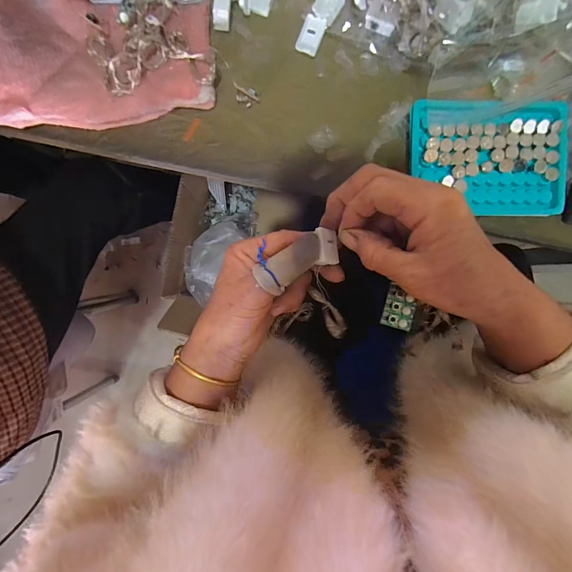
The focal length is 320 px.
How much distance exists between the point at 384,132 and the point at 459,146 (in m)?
0.064

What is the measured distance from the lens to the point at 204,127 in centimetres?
28.3

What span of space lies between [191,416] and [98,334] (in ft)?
2.847

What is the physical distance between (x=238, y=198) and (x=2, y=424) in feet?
2.281

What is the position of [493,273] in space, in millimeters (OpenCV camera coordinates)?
(125, -8, 193)

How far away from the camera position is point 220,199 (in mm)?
882

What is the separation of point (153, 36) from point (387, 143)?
212mm

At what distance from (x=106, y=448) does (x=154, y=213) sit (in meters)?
0.481

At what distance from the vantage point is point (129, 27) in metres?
0.253

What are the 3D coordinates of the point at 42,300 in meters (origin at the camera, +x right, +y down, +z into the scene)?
(-0.346, 0.021, 0.449)

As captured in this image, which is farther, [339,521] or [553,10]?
[553,10]

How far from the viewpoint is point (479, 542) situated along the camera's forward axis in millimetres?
178

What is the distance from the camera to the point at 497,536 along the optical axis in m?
0.176

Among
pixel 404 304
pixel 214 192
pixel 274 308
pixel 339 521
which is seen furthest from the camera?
pixel 214 192

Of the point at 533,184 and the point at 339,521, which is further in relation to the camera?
the point at 533,184

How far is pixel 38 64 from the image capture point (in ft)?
0.851

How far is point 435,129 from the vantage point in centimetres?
27.5

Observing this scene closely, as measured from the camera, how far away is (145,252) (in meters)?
0.990

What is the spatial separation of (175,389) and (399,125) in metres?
0.300

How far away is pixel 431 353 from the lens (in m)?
0.309

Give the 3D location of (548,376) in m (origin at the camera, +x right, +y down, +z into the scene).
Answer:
(0.170, 0.058, 0.207)

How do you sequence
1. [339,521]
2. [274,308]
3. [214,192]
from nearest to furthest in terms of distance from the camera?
[339,521]
[274,308]
[214,192]

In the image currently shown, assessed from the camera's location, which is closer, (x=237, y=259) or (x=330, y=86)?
(x=237, y=259)
